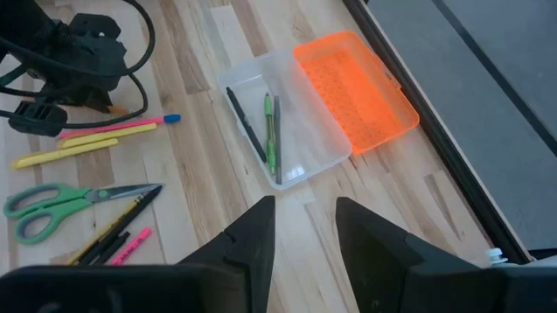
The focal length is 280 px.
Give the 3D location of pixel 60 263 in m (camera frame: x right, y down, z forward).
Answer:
(-0.273, 0.134, 0.353)

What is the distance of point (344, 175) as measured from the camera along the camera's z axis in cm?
43.8

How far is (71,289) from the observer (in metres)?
0.036

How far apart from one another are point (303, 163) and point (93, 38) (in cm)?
31.6

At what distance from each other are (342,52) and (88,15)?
402 mm

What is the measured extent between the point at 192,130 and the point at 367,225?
1.314ft

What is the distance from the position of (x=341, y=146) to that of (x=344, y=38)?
0.219m

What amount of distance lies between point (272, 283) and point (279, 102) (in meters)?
0.276

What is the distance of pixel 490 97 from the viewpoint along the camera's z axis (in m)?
1.619

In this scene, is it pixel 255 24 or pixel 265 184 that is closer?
pixel 265 184

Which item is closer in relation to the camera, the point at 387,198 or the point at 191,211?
the point at 191,211

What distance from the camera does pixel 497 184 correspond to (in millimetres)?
1400

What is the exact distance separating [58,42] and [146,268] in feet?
1.278

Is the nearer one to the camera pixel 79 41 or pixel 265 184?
pixel 79 41

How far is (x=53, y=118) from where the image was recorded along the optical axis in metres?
0.333

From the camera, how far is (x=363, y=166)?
0.447 meters

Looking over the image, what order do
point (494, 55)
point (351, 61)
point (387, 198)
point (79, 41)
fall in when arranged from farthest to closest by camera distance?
point (494, 55) > point (351, 61) > point (387, 198) > point (79, 41)

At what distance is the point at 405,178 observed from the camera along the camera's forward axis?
1.460ft

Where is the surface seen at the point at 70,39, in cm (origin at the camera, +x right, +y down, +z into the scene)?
(-23.6, -13.3, 32.2)

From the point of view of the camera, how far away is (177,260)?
368 millimetres

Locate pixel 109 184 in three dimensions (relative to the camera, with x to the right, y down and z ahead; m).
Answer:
(-0.237, 0.040, 0.397)

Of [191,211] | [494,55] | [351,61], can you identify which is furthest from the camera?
[494,55]

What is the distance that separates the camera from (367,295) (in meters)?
0.079
